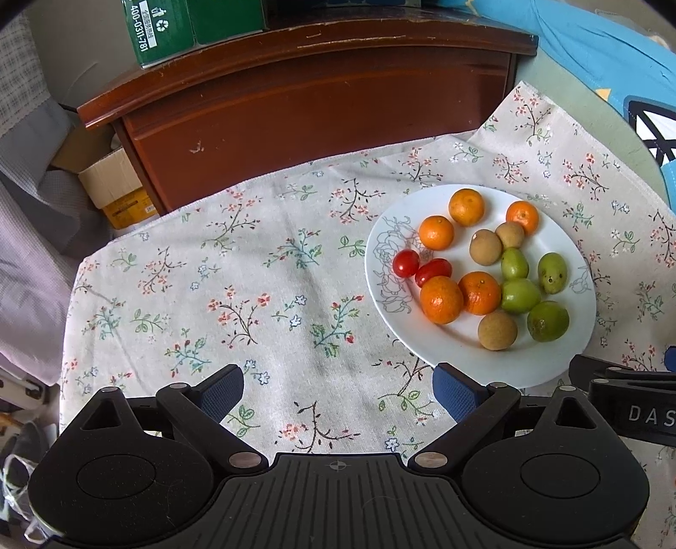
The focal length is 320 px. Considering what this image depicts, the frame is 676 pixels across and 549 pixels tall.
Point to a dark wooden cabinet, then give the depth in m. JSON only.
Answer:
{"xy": [312, 112], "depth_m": 0.288}

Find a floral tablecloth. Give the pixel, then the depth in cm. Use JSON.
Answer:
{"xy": [262, 269], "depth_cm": 26.3}

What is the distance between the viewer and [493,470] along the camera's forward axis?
0.167 ft

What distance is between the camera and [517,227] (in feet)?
0.773

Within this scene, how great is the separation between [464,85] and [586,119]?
0.147 meters

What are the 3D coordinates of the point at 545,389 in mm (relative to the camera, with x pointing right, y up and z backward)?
(148, -80, -179)

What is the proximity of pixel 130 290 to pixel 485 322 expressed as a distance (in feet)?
1.025

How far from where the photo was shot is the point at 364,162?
34.0 cm

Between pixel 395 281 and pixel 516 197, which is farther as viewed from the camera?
pixel 516 197

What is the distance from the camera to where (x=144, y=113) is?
225mm

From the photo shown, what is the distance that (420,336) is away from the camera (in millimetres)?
204

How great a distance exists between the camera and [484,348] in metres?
0.199

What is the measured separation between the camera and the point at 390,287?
0.753 ft

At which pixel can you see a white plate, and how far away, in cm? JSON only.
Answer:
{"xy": [563, 362], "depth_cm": 17.8}

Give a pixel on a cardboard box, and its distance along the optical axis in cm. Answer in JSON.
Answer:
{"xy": [112, 184], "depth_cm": 36.8}

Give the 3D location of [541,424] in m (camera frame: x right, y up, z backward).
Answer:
(0.054, -0.039, -0.064)

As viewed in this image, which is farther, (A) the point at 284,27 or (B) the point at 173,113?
(B) the point at 173,113

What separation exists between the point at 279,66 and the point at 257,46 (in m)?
0.034

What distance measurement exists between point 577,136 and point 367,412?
0.340 m

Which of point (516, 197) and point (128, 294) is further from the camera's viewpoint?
point (516, 197)

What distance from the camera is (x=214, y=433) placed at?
0.068 m
